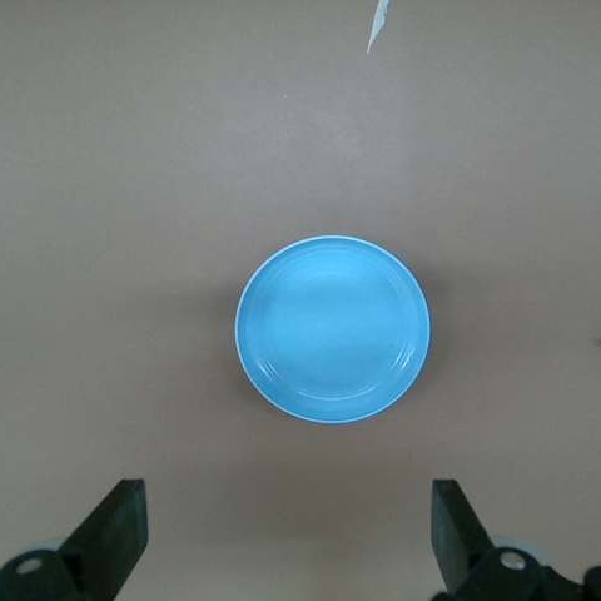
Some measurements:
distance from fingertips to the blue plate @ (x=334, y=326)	35.0 centimeters
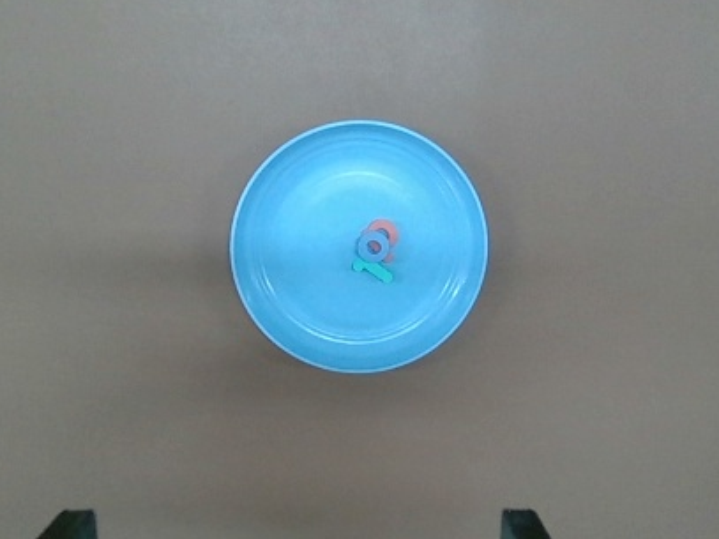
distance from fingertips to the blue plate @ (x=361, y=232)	39.0 centimeters
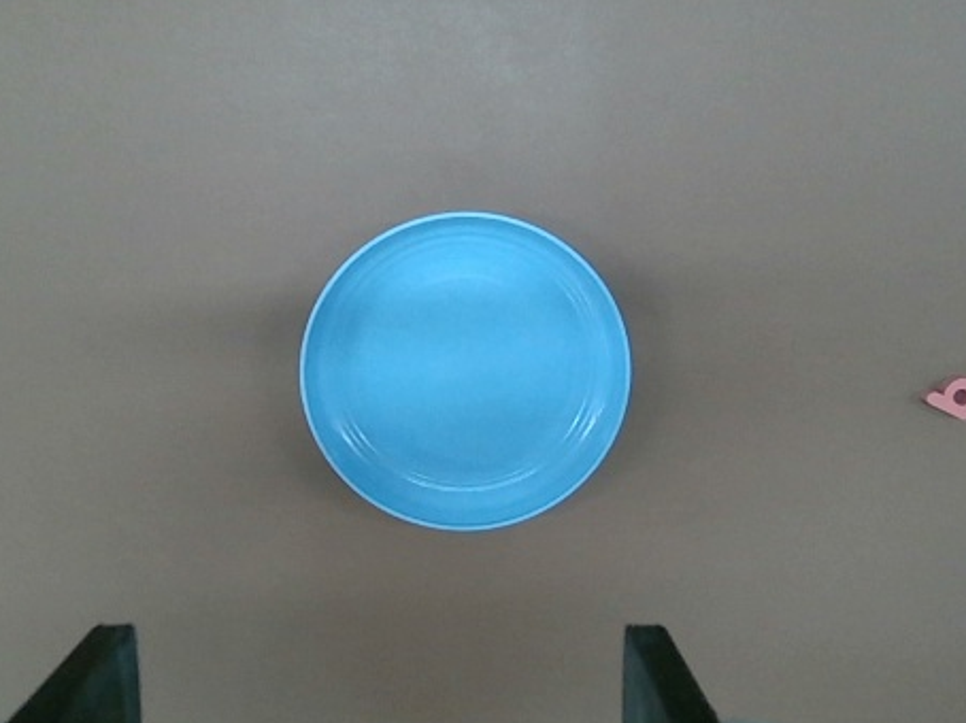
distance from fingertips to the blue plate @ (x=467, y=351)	35.1 centimeters
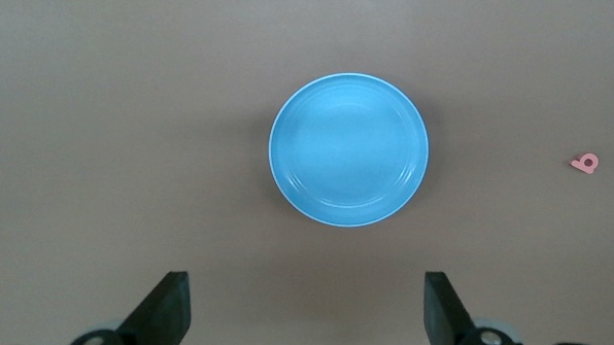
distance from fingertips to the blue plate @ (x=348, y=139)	35.2 centimeters
